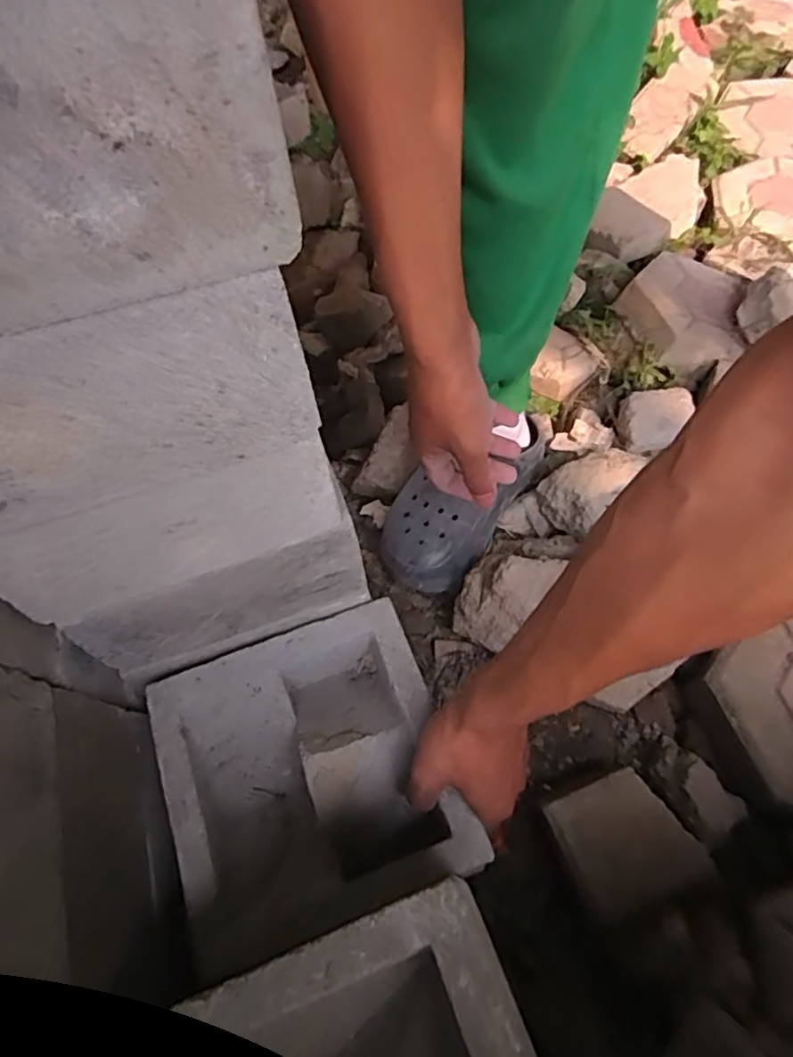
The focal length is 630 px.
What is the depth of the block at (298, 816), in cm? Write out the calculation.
Endpoints: (194, 965), (490, 843)
Real span: about 23.9 cm
Apparent span = sqrt((490 - 194)^2 + (965 - 843)^2) = 320 px
Distance from the camera = focal length * real span / apparent span = 630 * 23.9 / 320 = 47.1 cm
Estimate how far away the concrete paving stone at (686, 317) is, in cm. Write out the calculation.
Endpoints: (643, 267), (735, 359)
Real span: about 18.3 cm
Apparent span = sqrt((735 - 643)^2 + (359 - 267)^2) = 130 px
Distance from the camera = focal length * real span / apparent span = 630 * 18.3 / 130 = 88.7 cm
